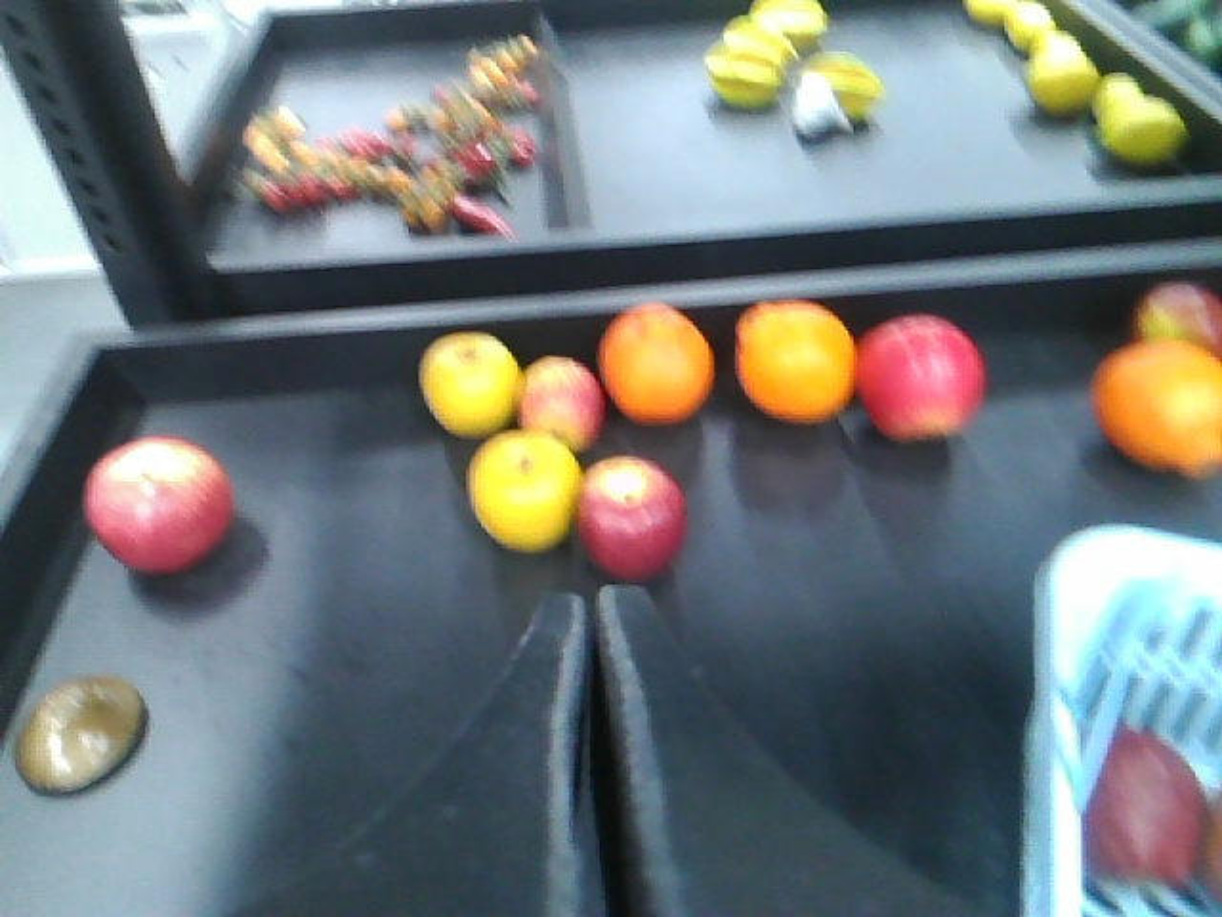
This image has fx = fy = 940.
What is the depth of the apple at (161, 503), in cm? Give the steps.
True span ≈ 9.9 cm
Endpoints: (108, 450), (208, 550)
Span in the image = sqrt((208 - 108)^2 + (550 - 450)^2) = 141 px
Depth = focal length * true span / span in the image = 940 * 9.9 / 141 = 66.0 cm
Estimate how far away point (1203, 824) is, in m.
0.47
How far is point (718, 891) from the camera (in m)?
0.06
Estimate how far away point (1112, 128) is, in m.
1.07
